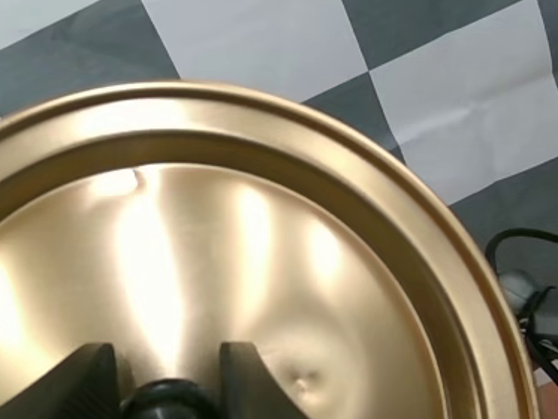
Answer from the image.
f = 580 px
Q: Depth of the spot at 362,341 from the viewer, in inches?
A: 5.9
Q: From the camera, how far is the spot at 178,356, in inches?
A: 5.5
Q: Give me the direct distance from the spot at 270,139 to the spot at 178,356. Answer in inches.
A: 2.3
Q: Please tell me whether the spot at 270,139 or the spot at 439,123 is farther from the camera.
A: spot at 439,123
Q: What's the distance to the spot at 72,383 from the camera position, in inches?
A: 3.9
